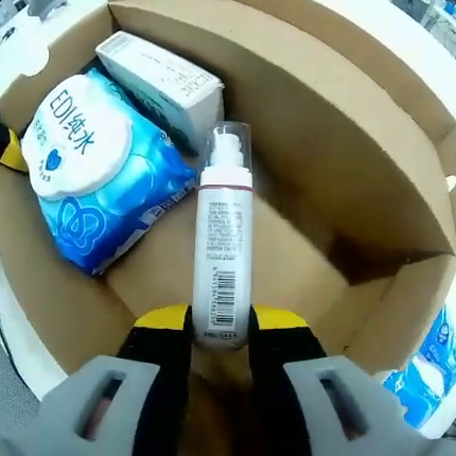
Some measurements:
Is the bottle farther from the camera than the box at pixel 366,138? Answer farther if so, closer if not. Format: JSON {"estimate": "farther"}
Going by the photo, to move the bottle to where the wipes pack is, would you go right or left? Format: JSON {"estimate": "left"}
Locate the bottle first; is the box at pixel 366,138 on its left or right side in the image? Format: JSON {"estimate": "right"}
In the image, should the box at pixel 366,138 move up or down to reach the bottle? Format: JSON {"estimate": "down"}
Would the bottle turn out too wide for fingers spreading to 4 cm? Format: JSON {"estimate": false}
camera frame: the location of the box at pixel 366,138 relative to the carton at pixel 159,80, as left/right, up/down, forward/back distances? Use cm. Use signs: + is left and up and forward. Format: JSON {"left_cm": -9.0, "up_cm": -4.4, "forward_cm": -3.9}
